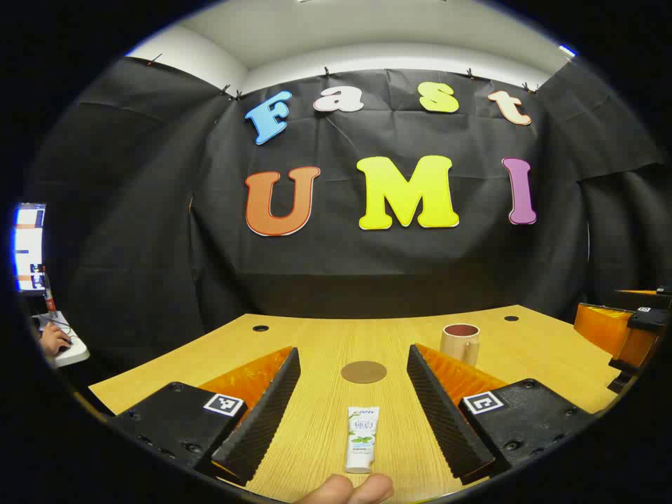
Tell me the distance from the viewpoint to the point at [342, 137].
The distance between the lens and the point at [342, 137] is 74.1 cm.
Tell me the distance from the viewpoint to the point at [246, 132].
The distance between the lens and the point at [246, 132] is 80.0 cm.
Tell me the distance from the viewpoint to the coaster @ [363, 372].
The distance between the lens and the coaster @ [363, 372] is 37.3 cm.
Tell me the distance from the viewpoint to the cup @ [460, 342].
The distance between the lens and the cup @ [460, 342] is 30.4 cm.
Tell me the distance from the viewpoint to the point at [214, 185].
The distance between the lens and the point at [214, 185] is 73.1 cm.
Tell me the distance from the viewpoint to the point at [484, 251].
The distance between the lens and the point at [484, 251] is 63.9 cm.
